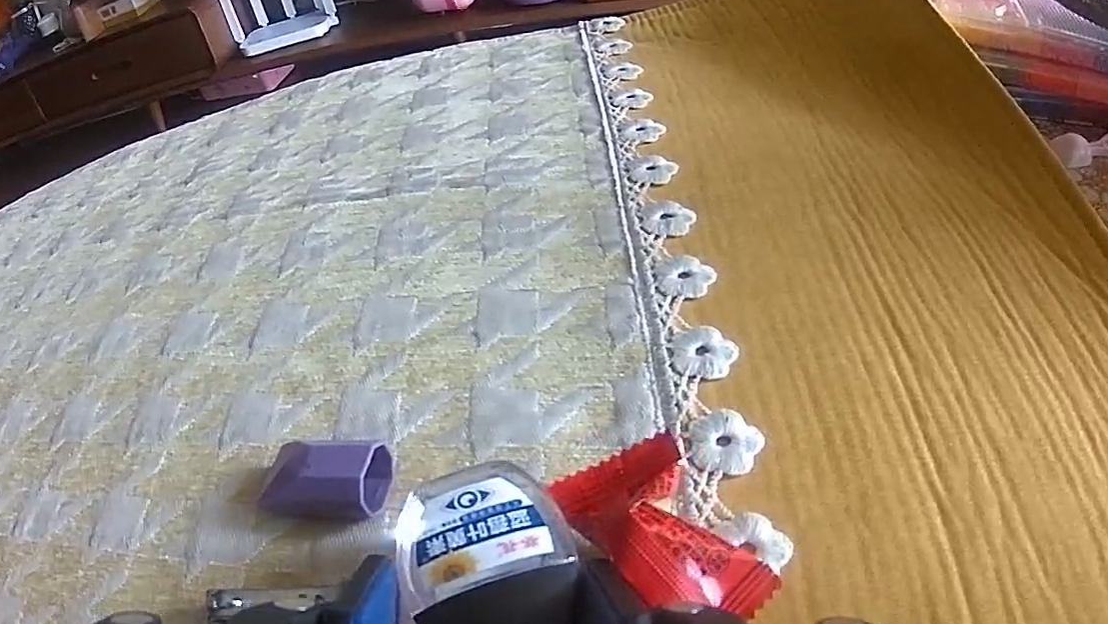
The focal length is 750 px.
Input: Suppose the red packet at x=669, y=559 stays put and the purple block at x=315, y=478 is blown away from it. Would the purple block at x=315, y=478 drift to the right in the photo?
A. yes
B. no
Output: B
Input: If I exchange the positions of the purple block at x=315, y=478 and the red packet at x=669, y=559, which way does the purple block at x=315, y=478 travel in this photo, right or left?
A. right
B. left
Output: A
